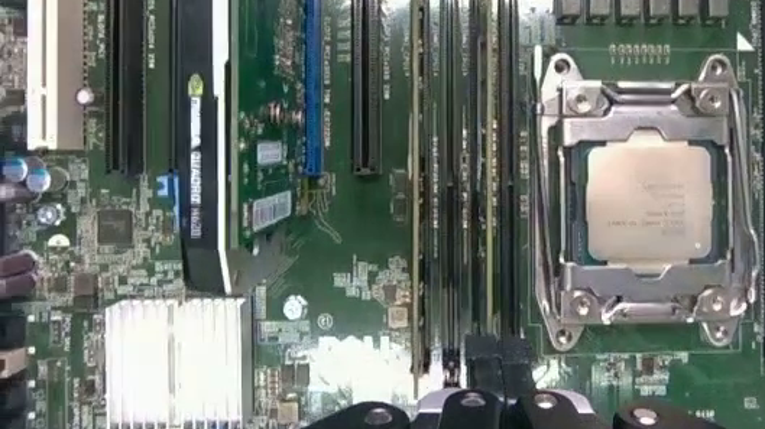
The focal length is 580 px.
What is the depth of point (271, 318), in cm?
19.6
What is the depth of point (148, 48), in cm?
19.6
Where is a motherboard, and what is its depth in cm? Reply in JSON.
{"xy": [383, 75], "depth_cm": 19.9}
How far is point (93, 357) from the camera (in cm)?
19.4
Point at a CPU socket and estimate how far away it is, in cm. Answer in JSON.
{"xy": [641, 213], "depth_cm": 19.4}
